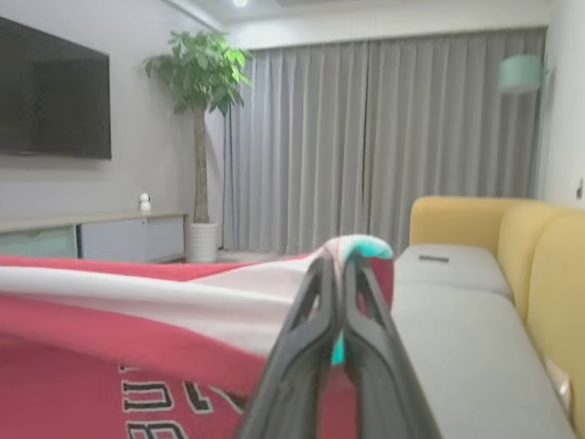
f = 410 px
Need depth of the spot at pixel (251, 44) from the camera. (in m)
4.09
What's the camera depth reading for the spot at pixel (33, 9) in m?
2.54
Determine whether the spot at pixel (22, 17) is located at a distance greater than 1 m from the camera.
Yes
